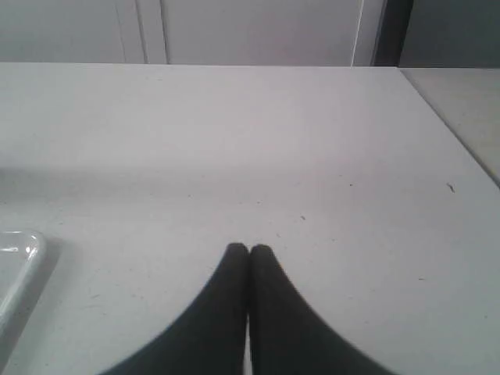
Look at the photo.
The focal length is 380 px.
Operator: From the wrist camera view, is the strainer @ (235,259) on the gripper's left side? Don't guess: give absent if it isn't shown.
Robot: absent
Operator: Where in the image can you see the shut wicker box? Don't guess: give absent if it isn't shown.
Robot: absent
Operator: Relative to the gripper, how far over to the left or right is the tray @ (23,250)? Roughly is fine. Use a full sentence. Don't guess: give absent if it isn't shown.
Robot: I need to move sideways to line up with the tray @ (23,250), and the move is 0.19 m left.
